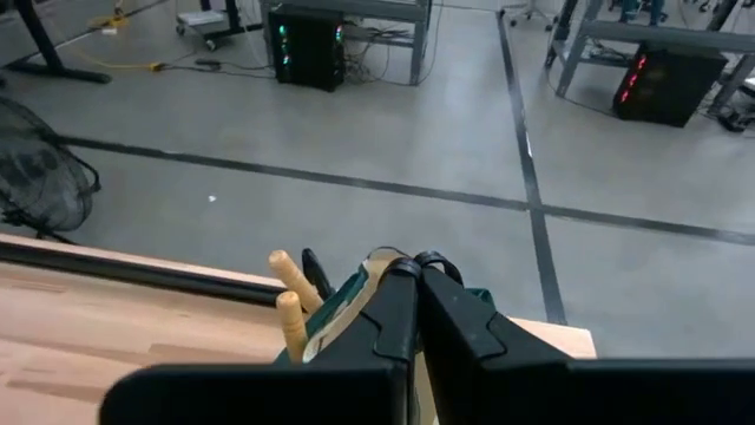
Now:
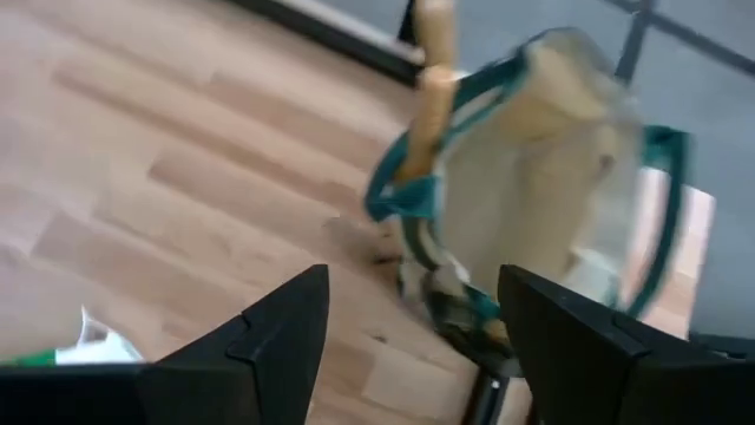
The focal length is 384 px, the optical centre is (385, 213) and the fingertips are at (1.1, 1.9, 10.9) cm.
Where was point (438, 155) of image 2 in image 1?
[301, 352]
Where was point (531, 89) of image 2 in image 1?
[367, 286]
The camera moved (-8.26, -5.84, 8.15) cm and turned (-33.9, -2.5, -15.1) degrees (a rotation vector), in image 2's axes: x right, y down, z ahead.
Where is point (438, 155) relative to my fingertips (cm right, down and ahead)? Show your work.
In image 1: (301, 352)
Lens distortion: small
Without the rotation = (301, 352) rotated by (33.9, 2.5, 15.1) degrees = (318, 96)
Disparity in x = 318 - 438 = -120 px
Pixels from centre = 318 - 385 = -67 px
Depth = (focal length · move right - pixels from centre · move ahead) / disparity = (384 · (-8.26) - (-67) · 8.15) / (-120) = (-3171.84 - (-546.05)) / (-120) = -2625.79 / (-120) = 21.9 cm
Right of the camera = (x - centre x) · depth / focal length = (438 - 385) · 21.9 / 384 = 3.0 cm
Down from the camera = (y - centre y) · depth / focal length = (155 - 213) · 21.9 / 384 = -3.3 cm
Offset = (right, down, depth) - fingertips = (3.0, -3.3, 21.9) - (1.1, 1.9, 10.9) = (1.9, -5.2, 11.0) cm
Between the fingers? no
